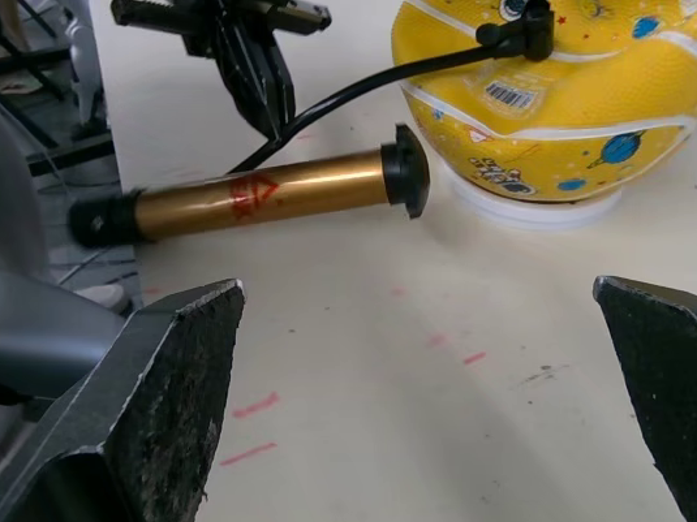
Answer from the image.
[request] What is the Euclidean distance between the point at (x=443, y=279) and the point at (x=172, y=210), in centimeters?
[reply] The estimated distance from the point at (x=172, y=210) to the point at (x=443, y=279) is 14.8 cm.
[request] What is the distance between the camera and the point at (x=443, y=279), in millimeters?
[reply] From where the picture was taken, the point at (x=443, y=279) is about 273 mm away.
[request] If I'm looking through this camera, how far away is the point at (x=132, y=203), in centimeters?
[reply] Relative to the camera, the point at (x=132, y=203) sits at a depth of 28.1 cm.
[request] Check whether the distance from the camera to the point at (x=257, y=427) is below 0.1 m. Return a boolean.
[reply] false
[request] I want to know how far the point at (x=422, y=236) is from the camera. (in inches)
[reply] The point at (x=422, y=236) is at a depth of 11.8 in.
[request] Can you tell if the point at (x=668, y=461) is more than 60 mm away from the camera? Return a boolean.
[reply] true
